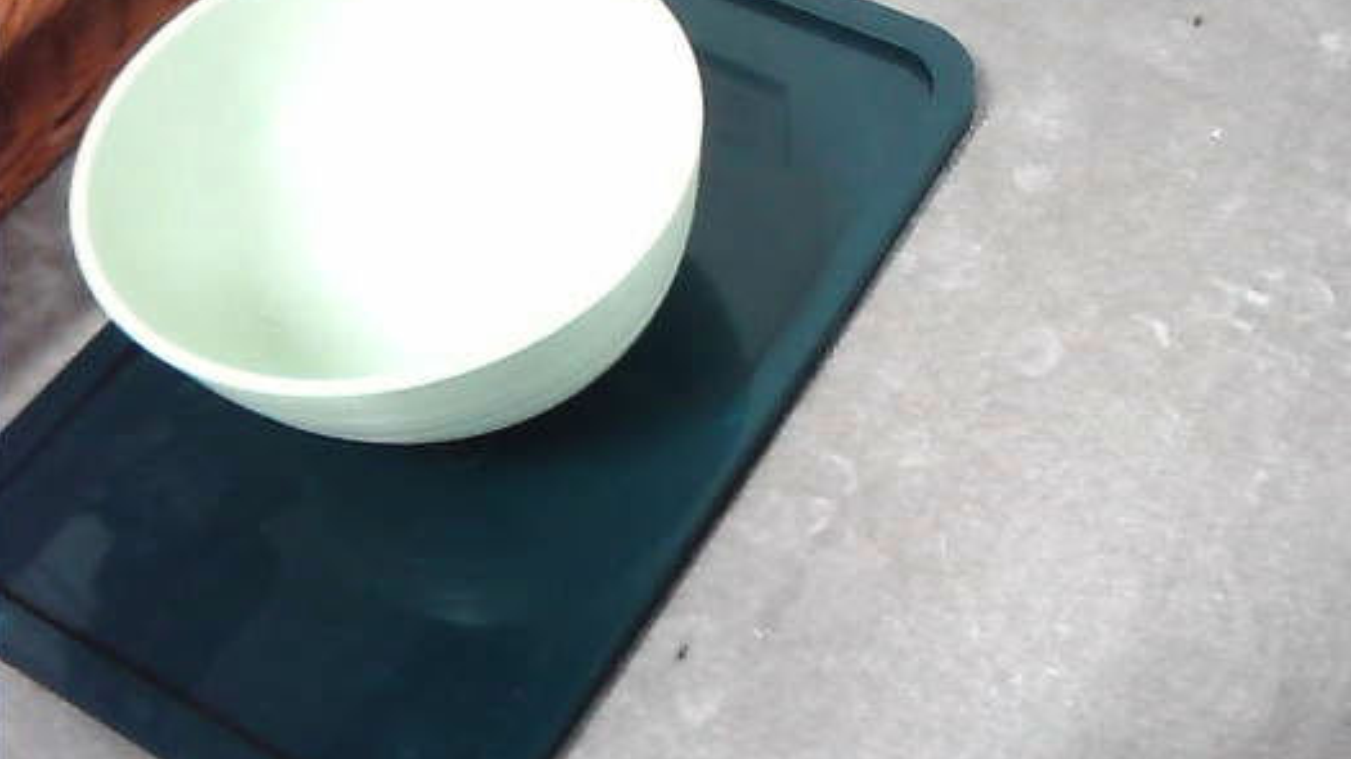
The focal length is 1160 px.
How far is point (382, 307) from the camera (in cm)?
29.4
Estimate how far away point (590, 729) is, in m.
0.255
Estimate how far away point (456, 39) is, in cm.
29.0
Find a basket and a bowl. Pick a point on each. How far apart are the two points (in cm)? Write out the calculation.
Basket: pixel (70, 19), depth ≈ 30.2 cm
Bowl: pixel (392, 186), depth ≈ 29.8 cm
Offset in the image plane ≈ 9.7 cm
Depth offset = 30.2 - 29.8 = 0.4 cm
Total distance = √(offset in the image plane² + depth offset²) = √(9.7² + 0.4²) = 9.7 cm
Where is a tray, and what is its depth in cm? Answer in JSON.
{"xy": [304, 688], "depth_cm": 25.7}
